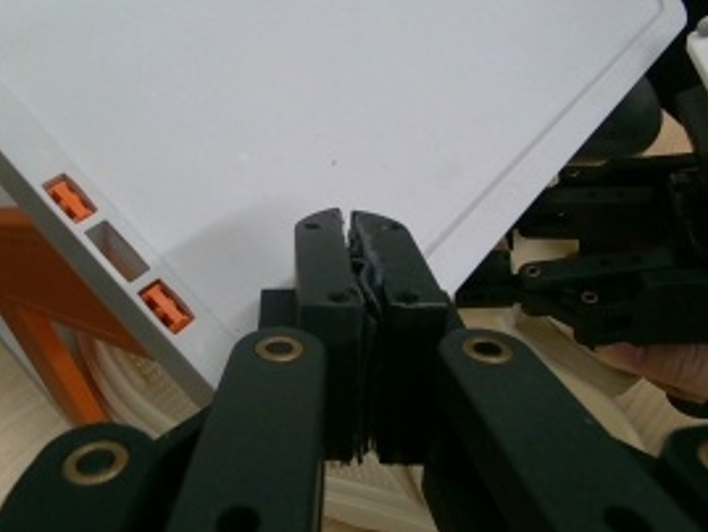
### Can you tell me whether the point at (654,246) or the point at (564,117) is closer to the camera?
point at (564,117)

### Identify the one closer to the camera: the point at (577,267) or the point at (525,151).
point at (525,151)

### Report the depth value at the point at (627,475). I need it in mm. A rough figure will do. Number only.
56

### How far away does the point at (11,280) sit from the point where this was shot? I need it in mm. A rough figure will do. Number only.
151

### camera to the point at (330,77) distance pls
I need it in mm. A rough figure will do. Number only.
140

### The point at (564,117) from the point at (11,280), distance? I need it in mm. A rough figure will do. Number only.
163

